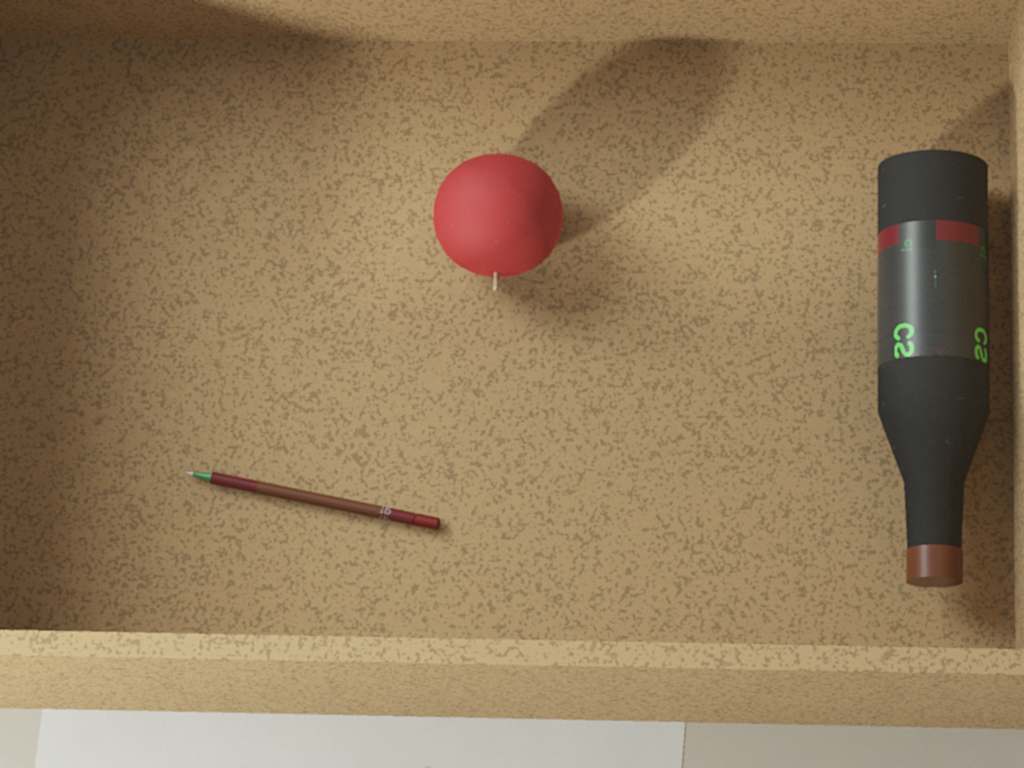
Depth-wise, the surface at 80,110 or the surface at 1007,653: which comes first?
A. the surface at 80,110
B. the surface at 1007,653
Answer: B
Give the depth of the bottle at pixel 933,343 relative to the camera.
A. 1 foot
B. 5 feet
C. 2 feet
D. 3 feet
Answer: B
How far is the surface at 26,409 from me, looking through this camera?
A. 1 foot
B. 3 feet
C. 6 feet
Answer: C
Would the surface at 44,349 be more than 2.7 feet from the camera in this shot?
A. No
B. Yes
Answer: B
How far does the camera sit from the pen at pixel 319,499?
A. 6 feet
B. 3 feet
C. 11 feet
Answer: A
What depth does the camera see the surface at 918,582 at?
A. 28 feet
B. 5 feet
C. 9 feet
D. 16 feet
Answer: B
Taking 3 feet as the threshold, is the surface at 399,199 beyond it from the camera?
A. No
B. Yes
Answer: B
